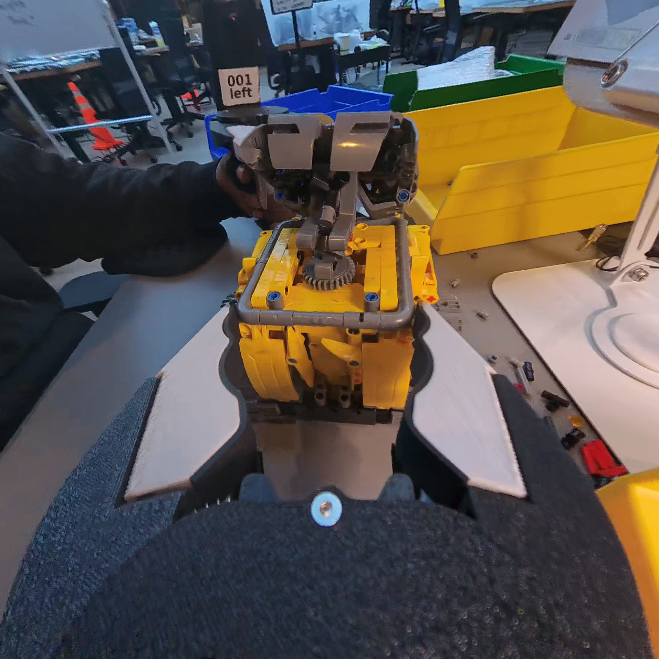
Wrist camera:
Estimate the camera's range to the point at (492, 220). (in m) 0.30m
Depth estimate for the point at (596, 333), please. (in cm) 23cm
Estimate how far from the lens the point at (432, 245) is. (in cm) 34cm
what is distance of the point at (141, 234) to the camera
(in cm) 35cm
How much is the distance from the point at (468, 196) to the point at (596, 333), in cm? 16cm
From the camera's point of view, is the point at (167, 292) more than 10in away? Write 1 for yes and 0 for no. 1
